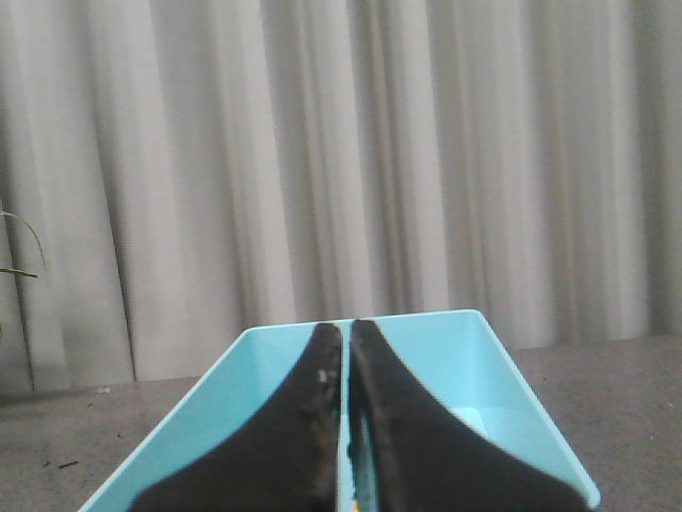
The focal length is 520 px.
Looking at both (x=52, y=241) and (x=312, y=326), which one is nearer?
(x=312, y=326)

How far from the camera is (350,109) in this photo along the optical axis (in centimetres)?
68.4

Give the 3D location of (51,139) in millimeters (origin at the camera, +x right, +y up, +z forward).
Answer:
(-372, 122, 680)

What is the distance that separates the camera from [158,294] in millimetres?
716

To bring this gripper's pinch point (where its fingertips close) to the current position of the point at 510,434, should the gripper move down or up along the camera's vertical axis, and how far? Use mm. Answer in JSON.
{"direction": "down", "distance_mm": 110}

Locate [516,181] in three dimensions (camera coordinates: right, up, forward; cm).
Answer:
(23.4, 7.1, 70.7)

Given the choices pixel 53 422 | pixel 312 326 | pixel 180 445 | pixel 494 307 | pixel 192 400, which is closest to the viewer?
pixel 180 445

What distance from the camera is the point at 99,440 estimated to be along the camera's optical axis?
1.847 ft

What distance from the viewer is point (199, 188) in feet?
2.275

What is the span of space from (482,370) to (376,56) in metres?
0.429

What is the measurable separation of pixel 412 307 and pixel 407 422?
67.5 cm

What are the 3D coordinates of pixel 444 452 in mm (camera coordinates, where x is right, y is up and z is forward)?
(12, -26, 64)

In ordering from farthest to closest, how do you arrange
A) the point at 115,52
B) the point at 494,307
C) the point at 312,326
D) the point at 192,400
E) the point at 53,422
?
the point at 494,307 → the point at 115,52 → the point at 53,422 → the point at 312,326 → the point at 192,400

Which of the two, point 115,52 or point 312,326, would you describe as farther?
point 115,52

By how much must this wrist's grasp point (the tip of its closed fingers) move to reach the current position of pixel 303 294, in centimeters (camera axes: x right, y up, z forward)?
(-5.2, -4.9, 60.0)

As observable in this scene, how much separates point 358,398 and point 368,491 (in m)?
0.017

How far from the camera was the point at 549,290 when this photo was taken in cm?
70.5

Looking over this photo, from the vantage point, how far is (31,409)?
0.668 meters

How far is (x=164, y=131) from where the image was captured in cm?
67.4

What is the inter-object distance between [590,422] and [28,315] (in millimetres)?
699

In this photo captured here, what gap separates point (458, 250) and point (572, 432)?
0.290m

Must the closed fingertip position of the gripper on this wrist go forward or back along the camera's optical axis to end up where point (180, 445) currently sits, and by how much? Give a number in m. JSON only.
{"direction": "forward", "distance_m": 0.244}

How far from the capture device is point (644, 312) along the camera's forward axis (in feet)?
2.303

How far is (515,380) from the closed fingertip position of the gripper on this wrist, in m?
0.278

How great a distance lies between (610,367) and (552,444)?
1.338ft

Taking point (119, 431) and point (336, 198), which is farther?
point (336, 198)

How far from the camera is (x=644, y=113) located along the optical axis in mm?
683
